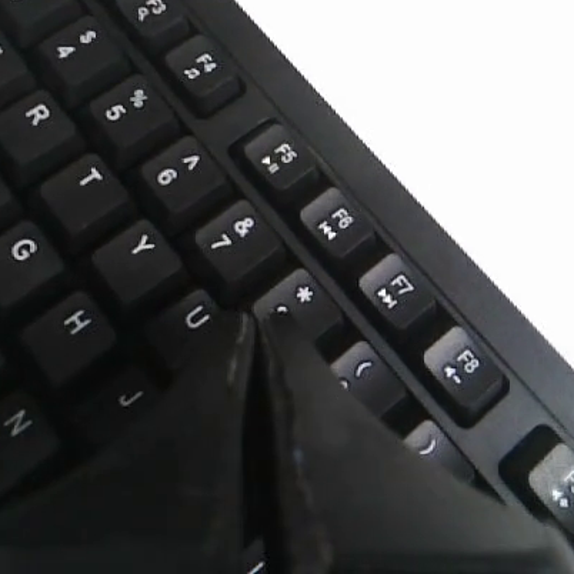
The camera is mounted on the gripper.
What is the two-direction offset between the gripper axis and the keyboard seen at (57, 156)? Measure in inches. Reply in plain English. Correction is 1.6 in left and 1.2 in up.
How much does the wrist need to advance for the fingertips to be even with the keyboard seen at (57, 156)? Measure in inches. Reply in plain English. About 1.8 in along the axis.
